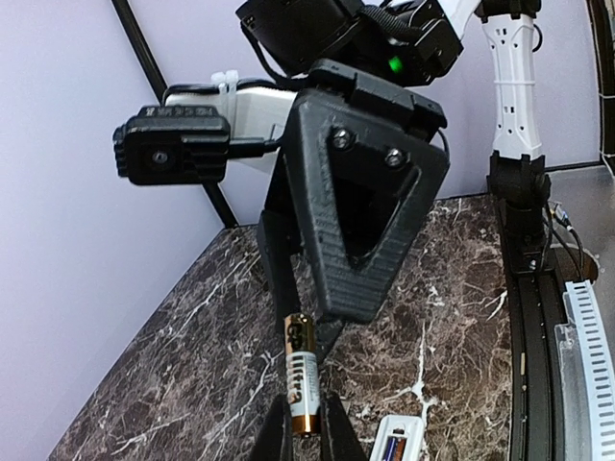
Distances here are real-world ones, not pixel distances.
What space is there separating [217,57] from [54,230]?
547mm

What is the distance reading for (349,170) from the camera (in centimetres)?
11.8

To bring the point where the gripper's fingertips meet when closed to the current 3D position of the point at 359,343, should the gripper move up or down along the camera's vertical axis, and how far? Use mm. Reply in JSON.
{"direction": "down", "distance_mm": 100}

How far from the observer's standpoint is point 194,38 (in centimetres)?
69.6

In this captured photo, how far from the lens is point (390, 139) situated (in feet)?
0.375

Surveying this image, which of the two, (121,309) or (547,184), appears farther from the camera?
(121,309)

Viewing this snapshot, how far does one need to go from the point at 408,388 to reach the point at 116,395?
1.695ft

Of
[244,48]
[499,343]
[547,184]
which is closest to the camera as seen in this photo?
[499,343]

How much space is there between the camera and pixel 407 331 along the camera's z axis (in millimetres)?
415

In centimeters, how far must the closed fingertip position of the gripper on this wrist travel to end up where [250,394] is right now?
38.1

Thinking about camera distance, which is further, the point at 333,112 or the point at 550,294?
the point at 550,294

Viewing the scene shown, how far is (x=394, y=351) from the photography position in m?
0.399

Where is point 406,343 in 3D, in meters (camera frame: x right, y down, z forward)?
(0.141, 0.146, 0.401)

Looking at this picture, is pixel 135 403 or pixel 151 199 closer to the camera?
pixel 135 403

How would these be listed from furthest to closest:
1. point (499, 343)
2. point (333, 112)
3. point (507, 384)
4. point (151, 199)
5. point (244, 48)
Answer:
point (151, 199) > point (244, 48) > point (499, 343) > point (507, 384) > point (333, 112)

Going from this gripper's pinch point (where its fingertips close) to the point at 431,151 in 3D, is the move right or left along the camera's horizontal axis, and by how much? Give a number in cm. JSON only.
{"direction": "right", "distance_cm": 4.7}

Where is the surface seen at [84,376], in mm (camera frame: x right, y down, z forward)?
(-460, 308, 553)

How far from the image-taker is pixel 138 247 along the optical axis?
735 mm

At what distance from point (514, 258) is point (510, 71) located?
0.876 feet

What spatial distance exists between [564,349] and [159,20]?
1047 mm

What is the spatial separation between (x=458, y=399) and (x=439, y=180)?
0.308m

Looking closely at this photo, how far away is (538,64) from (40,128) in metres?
1.025

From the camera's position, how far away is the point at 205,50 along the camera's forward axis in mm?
709

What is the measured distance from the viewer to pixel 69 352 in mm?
538

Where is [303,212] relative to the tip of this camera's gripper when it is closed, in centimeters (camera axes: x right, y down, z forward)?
(-0.1, -6.0, 0.7)

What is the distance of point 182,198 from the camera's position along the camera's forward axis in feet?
2.865

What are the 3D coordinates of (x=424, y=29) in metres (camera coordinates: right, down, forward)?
(0.086, -0.140, 0.187)
